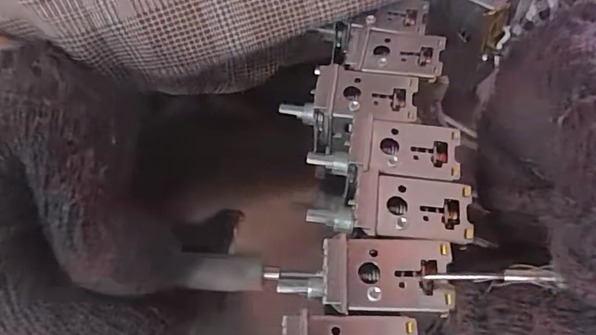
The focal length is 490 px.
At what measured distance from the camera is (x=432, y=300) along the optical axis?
0.142 metres

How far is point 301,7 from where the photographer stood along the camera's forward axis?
19.7 centimetres

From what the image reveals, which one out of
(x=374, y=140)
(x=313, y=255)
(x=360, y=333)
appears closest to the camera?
(x=360, y=333)

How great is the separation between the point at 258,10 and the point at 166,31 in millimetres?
37

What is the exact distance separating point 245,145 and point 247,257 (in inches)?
5.50

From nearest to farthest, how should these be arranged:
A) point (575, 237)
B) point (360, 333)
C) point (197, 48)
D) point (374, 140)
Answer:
1. point (575, 237)
2. point (360, 333)
3. point (374, 140)
4. point (197, 48)

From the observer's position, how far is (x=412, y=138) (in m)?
0.176

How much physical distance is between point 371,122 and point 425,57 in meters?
0.041

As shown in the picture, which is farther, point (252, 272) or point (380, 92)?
point (380, 92)

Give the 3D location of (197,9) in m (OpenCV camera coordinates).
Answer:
(-0.039, -0.062, 0.192)

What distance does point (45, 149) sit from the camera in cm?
14.5

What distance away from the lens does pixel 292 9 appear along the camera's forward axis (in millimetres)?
197

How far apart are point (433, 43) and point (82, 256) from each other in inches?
5.99

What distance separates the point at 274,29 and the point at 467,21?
107 mm

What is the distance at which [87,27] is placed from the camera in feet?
0.599

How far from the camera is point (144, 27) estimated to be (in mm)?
187

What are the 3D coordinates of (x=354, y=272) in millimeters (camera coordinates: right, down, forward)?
(17, 32, 147)

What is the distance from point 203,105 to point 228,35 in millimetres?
85

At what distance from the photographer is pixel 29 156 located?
14.5 cm

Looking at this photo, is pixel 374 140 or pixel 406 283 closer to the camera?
pixel 406 283

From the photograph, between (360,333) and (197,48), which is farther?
(197,48)

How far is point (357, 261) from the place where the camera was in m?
0.149

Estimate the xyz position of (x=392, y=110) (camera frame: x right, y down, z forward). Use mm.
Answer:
(35, -21, 184)
